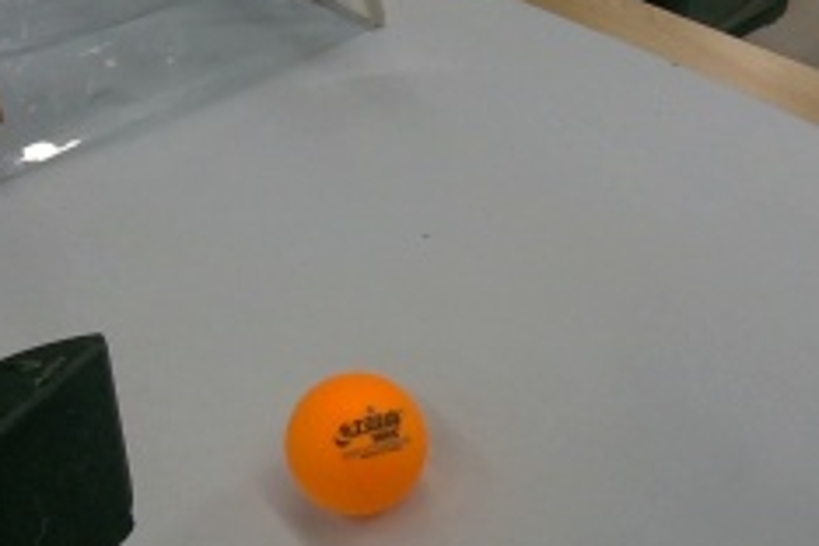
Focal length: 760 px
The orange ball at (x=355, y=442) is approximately 3.9 centimetres in width.
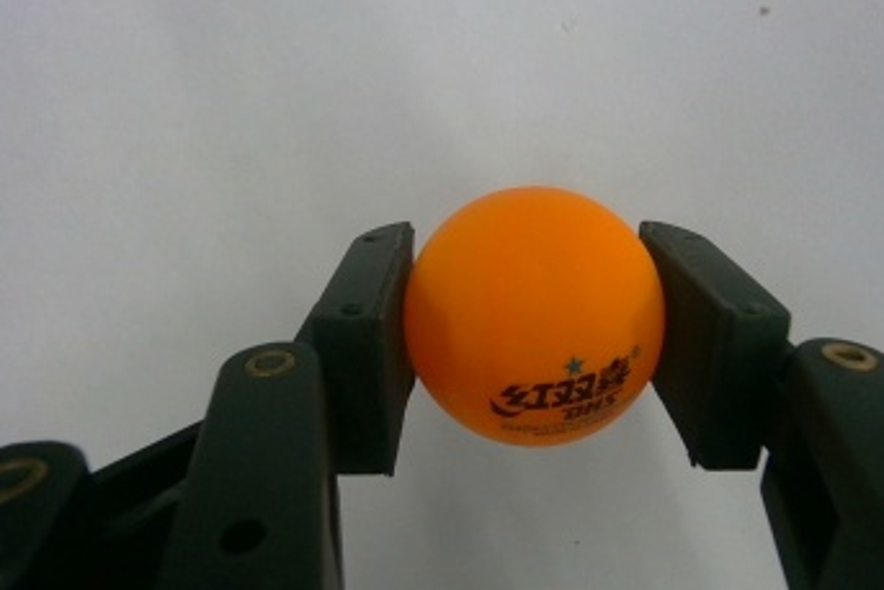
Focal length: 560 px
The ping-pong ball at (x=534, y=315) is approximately 4.1 centimetres in width.
